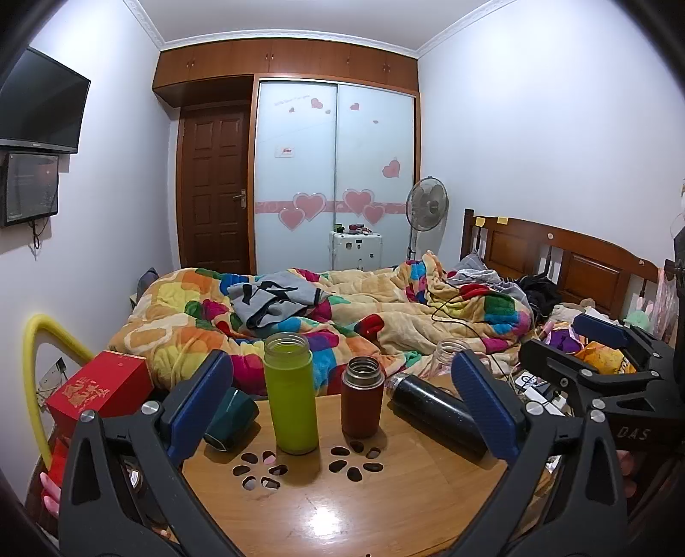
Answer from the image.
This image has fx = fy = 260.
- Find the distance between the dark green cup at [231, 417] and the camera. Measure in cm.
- 31.3 centimeters from the camera.
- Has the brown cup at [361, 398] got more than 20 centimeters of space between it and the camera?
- Yes.
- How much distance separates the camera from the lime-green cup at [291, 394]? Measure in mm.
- Estimated at 287 millimeters.
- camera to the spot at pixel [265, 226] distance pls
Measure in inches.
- Estimated at 86.3 inches.
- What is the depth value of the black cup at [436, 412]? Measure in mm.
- 347 millimeters, roughly.
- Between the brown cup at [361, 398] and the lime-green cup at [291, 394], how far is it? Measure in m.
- They're about 0.100 meters apart.
